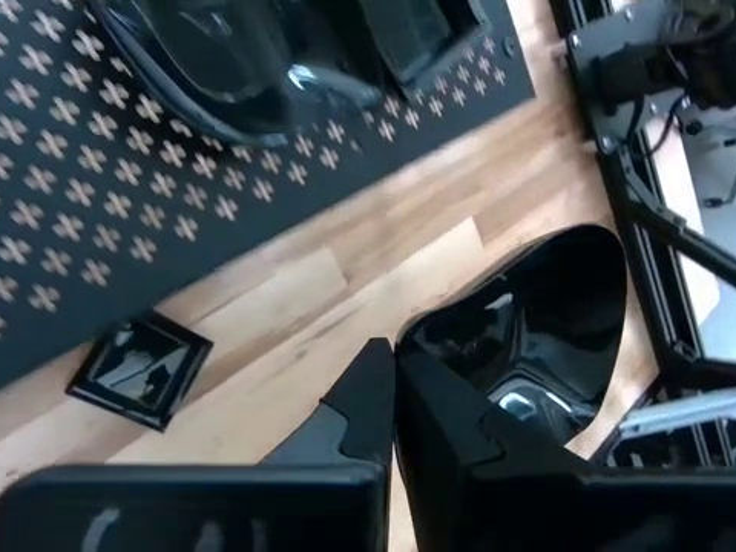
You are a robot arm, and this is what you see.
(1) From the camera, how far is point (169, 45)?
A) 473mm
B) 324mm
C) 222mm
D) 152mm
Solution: D
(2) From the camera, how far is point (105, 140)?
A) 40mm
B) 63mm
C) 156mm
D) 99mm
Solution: C
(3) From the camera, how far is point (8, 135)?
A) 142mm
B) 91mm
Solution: A
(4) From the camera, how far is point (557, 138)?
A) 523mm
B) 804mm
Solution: A
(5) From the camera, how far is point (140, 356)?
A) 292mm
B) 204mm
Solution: A
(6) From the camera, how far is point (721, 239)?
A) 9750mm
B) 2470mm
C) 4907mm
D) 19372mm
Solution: B
